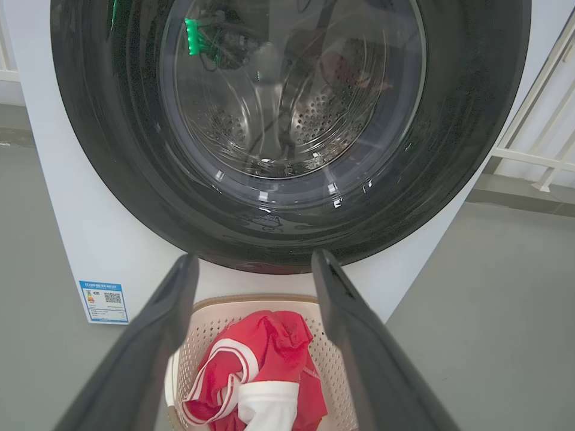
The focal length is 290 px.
Measure the spot at <251, 196> to the spot at <486, 209>, straight line. In centimeters, please.
116.2

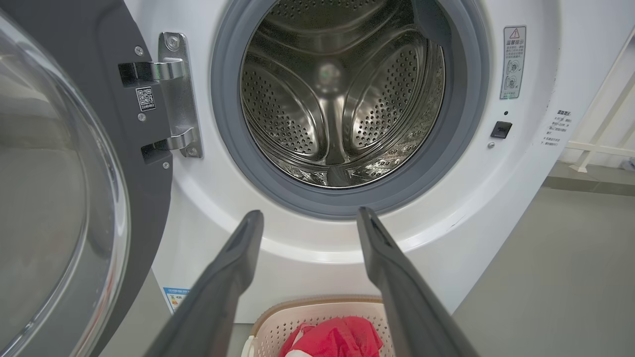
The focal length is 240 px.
Measure the spot at <569, 99> to the spot at <501, 277>, straight line. In centimeters, please.
54.3

